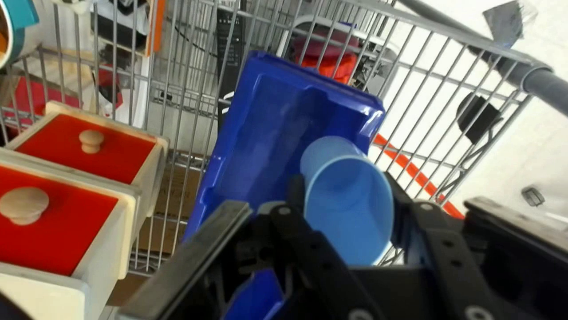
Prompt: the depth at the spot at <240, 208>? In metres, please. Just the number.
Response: 0.127

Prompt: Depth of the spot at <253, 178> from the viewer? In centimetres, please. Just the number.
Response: 31.2

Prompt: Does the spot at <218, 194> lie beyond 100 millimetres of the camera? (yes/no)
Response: Yes.

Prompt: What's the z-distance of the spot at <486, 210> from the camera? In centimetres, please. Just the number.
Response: 12.0

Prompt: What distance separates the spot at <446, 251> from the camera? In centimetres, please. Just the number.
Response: 9.2

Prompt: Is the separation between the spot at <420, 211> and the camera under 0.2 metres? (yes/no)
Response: Yes.

